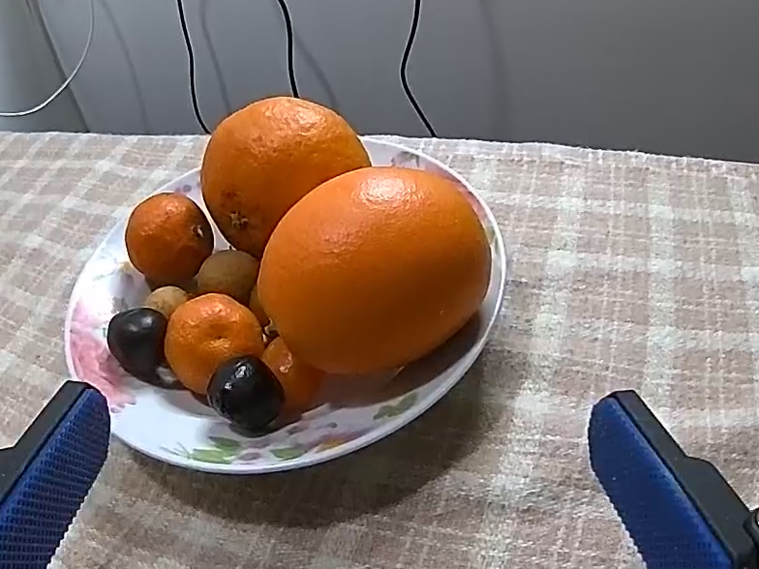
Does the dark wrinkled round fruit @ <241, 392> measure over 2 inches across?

Nope

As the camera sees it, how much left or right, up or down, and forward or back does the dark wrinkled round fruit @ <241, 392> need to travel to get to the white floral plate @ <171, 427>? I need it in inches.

1.0 inches left; 0.6 inches down; 0.3 inches forward

